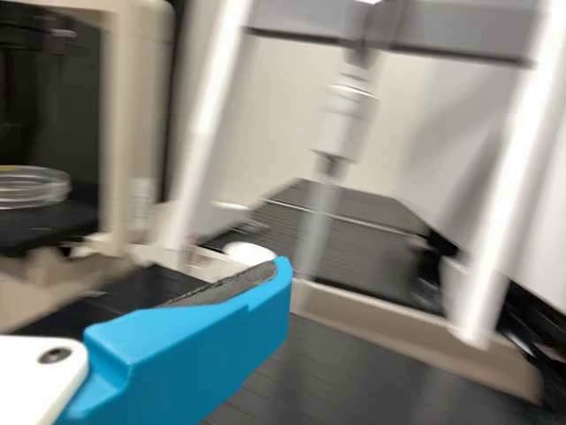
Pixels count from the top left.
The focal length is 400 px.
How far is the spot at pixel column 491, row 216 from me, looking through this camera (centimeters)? About 29.1cm.
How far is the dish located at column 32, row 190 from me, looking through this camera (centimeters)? About 40.4cm.
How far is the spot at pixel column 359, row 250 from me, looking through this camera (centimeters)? About 47.5cm.
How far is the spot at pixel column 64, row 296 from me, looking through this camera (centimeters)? About 38.9cm.
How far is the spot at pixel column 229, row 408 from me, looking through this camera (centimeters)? About 20.6cm.
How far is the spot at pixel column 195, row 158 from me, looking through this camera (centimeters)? About 37.7cm.
